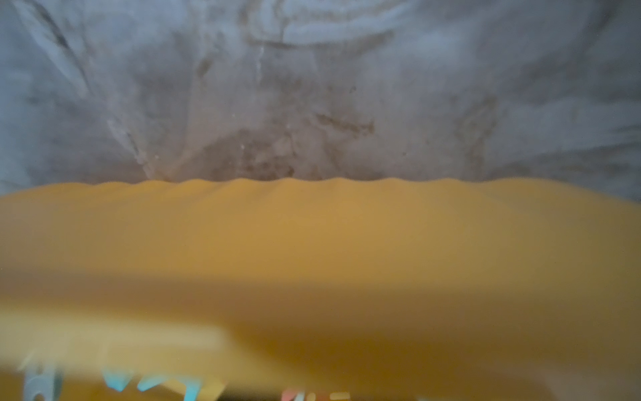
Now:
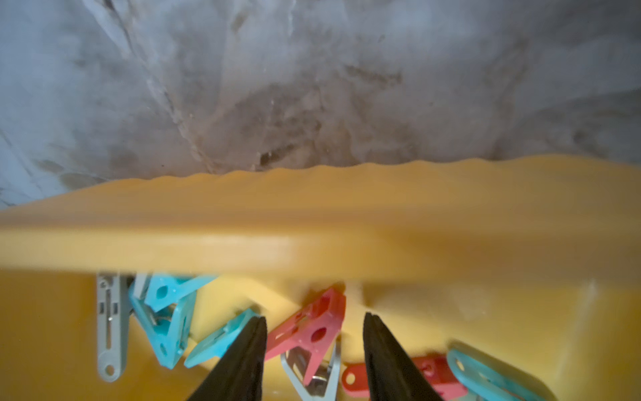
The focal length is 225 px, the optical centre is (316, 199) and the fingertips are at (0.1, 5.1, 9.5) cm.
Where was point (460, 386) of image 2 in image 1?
out of view
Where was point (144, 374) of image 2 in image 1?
out of view
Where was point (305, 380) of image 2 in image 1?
out of view
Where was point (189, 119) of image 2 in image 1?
[154, 161]
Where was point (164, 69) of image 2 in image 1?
[126, 110]
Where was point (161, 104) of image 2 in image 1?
[123, 145]
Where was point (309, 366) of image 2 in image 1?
out of view
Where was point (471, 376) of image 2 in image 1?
out of view
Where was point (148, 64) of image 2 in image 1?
[108, 104]
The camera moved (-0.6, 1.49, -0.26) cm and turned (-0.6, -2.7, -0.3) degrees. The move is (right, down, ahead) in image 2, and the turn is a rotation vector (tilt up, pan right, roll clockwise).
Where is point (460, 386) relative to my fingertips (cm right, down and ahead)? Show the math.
Match in image 1: out of view, so can't triangulate
Depth: about 10.1 cm
Right of the camera: about 6.5 cm
Down from the camera: about 7.8 cm
From the fingertips = (right, down, depth) - fingertips = (6.5, 7.8, 10.1) - (0.1, 5.1, 9.5) = (6.4, 2.7, 0.6) cm
Would the fingertips close on that exact spot? no
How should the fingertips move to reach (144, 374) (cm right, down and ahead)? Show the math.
Match in image 1: out of view, so can't triangulate
Depth: about 13.1 cm
Right of the camera: about -10.0 cm
Down from the camera: about 9.5 cm
From the fingertips = (right, down, depth) - fingertips = (-10.0, 9.5, 13.1) - (0.1, 5.1, 9.5) = (-10.1, 4.4, 3.6) cm
Would the fingertips close on that exact spot? no
